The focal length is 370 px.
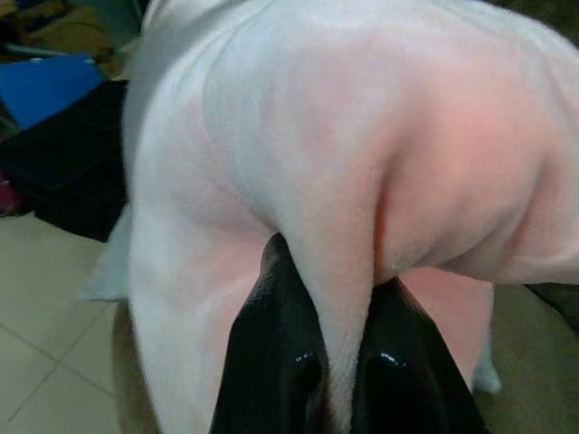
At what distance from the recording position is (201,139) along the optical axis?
10.5 centimetres

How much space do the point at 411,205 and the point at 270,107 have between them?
0.031m

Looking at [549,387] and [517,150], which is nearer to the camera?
[517,150]

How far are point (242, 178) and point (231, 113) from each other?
0.049ft

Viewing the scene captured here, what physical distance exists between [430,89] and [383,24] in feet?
0.053

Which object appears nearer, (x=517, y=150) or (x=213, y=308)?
(x=517, y=150)

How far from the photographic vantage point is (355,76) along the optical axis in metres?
0.063

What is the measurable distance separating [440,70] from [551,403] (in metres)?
0.469

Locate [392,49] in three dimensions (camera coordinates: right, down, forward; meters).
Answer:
(0.018, -0.029, 0.065)

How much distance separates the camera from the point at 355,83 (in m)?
0.062

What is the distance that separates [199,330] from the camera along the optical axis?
0.125 metres

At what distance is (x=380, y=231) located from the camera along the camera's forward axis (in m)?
0.062

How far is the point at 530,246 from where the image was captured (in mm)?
75

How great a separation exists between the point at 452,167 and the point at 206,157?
6.8 cm

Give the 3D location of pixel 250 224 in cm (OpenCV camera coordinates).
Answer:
(-1.1, 0.3, 10.9)

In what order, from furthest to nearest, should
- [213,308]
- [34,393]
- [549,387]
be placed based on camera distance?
[34,393]
[549,387]
[213,308]

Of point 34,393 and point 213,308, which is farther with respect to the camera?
point 34,393

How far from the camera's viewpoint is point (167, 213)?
5.19 inches

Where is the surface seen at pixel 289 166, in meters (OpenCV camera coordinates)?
(0.000, -0.008, 0.064)

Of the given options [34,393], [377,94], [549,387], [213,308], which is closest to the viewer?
[377,94]

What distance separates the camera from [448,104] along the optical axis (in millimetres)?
63

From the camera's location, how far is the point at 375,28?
67 millimetres
